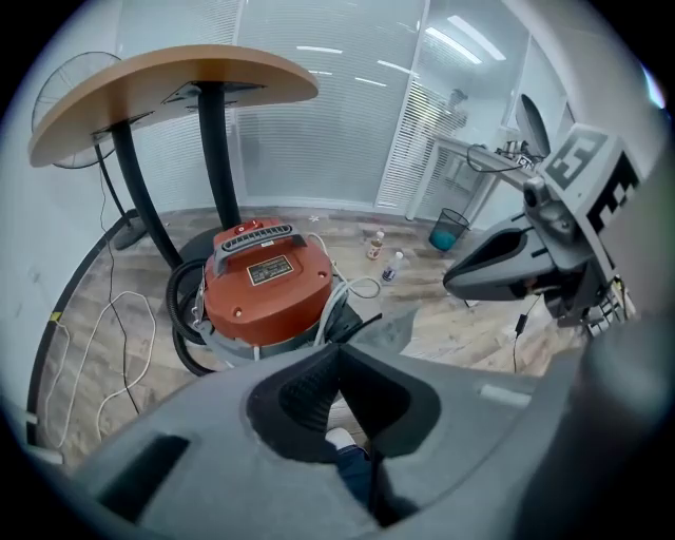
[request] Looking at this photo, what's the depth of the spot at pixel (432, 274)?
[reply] 0.929m
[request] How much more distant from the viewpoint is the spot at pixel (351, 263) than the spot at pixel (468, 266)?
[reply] 0.750m
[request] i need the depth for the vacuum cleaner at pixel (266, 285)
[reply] 0.198m
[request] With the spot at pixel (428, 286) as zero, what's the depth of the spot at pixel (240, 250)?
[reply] -0.662m
